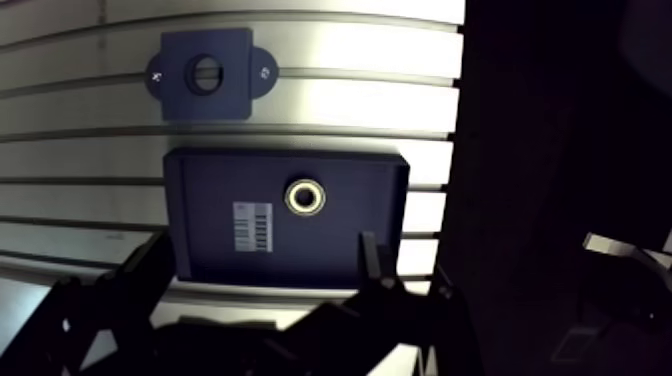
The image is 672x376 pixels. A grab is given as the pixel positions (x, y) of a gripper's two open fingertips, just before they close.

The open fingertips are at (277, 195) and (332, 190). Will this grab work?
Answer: Yes

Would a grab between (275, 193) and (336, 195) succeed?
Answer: Yes

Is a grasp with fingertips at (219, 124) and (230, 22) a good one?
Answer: Yes

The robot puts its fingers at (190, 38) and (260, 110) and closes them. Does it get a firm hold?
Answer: No

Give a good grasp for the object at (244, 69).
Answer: [[221, 21], [221, 125]]

